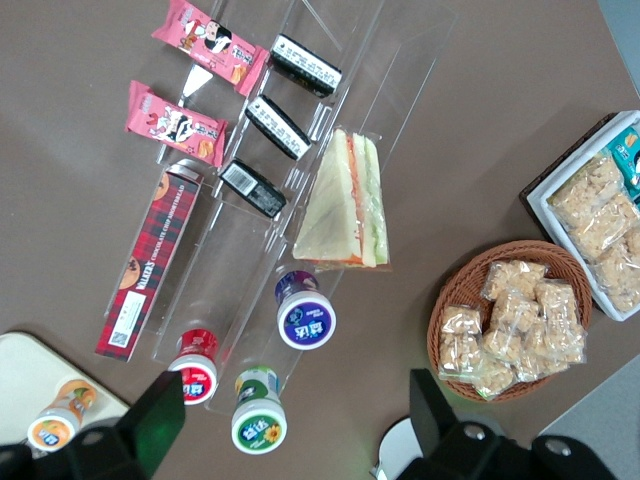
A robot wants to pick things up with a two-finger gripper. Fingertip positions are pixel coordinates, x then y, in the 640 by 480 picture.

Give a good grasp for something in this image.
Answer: [[125, 252], [178, 272]]

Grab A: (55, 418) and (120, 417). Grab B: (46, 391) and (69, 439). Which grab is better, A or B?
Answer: B

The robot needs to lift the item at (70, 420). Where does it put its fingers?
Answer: [[29, 414], [96, 415]]

